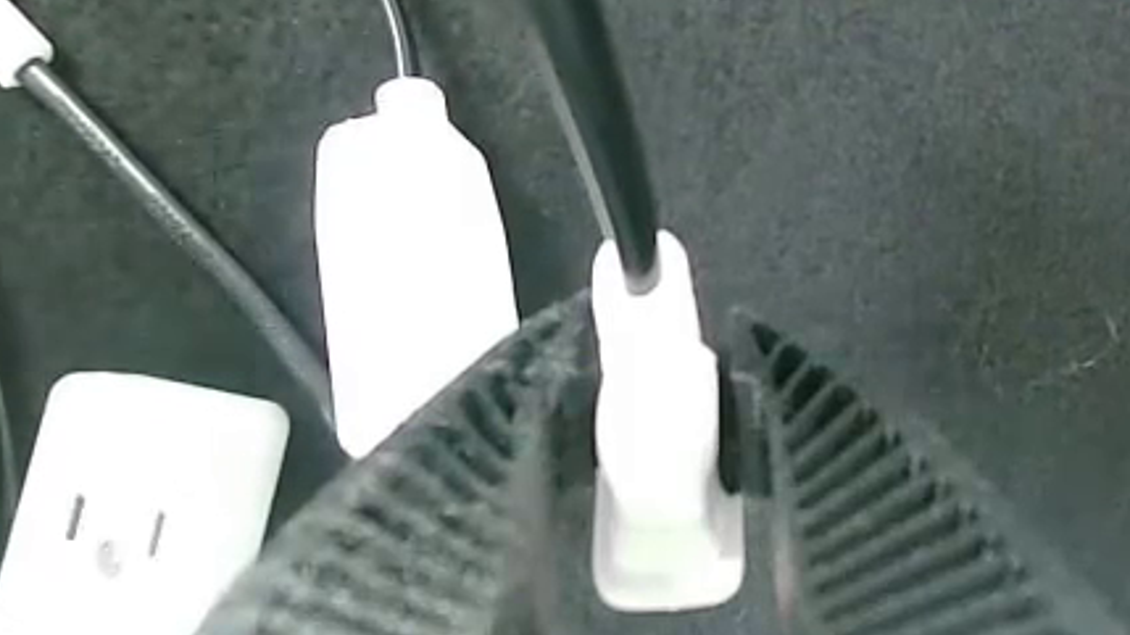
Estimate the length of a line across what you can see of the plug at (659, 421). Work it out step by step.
Actual size ≈ 1.2 cm
Edge pixels: (596, 421), (717, 421)
Size in pixels = 717 - 596 = 121 px
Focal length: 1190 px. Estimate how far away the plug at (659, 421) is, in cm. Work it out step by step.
Distance = focal length × actual size / size in pixels = 1190 × 1.2 / 121 = 11.8 cm
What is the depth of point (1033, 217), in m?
0.184
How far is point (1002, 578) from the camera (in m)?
0.091
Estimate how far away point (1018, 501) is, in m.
0.177
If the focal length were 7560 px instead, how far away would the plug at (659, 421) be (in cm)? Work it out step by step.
Distance = focal length × actual size / size in pixels = 7560 × 1.2 / 121 = 75.0 cm
